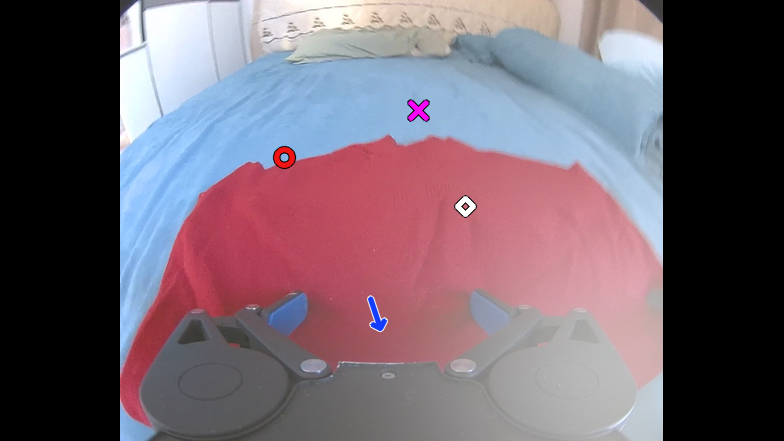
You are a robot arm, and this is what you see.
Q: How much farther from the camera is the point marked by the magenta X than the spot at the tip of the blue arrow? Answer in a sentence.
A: The camera's distance to the point marked by the magenta X is greater than its distance to the spot at the tip of the blue arrow by 221 millimeters.
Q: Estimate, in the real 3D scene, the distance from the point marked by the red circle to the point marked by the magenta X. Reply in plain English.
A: Straight-line distance, the point marked by the red circle to the point marked by the magenta X: 214 millimeters.
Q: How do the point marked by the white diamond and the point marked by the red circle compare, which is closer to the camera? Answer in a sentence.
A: The nearer to the camera, of the point marked by the white diamond and the point marked by the red circle, is the point marked by the white diamond.
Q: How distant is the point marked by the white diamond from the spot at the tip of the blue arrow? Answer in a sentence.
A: The Euclidean distance from the spot at the tip of the blue arrow to the point marked by the white diamond measures 116 millimeters.
